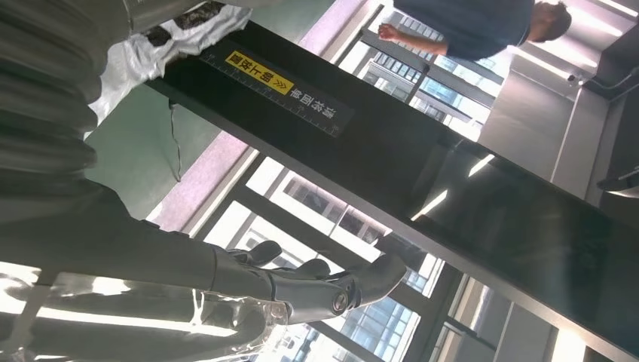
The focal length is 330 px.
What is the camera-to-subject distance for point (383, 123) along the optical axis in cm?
32.5

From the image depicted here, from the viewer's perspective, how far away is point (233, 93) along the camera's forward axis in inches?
12.92

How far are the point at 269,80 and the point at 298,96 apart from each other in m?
0.036

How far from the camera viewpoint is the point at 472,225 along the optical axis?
0.296 meters

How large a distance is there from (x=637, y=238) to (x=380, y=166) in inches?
9.80

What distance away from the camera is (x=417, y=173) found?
0.309 meters

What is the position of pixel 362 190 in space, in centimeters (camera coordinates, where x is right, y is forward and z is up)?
(4.1, 30.0, -0.5)

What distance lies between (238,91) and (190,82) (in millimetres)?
51

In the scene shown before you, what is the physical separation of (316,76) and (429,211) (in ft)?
0.585

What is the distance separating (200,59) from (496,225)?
0.338 metres

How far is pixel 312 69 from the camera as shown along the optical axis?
345mm

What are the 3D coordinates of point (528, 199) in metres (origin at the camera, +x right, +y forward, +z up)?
(0.201, 0.309, -0.014)

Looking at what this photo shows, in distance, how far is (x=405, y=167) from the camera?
0.310 meters

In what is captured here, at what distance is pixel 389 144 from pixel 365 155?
2.8 cm

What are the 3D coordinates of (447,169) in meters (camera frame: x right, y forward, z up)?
(0.125, 0.313, 0.015)

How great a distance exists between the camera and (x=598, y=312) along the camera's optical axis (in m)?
0.275

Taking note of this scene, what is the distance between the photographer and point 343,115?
0.326 meters

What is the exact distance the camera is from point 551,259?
0.950 ft
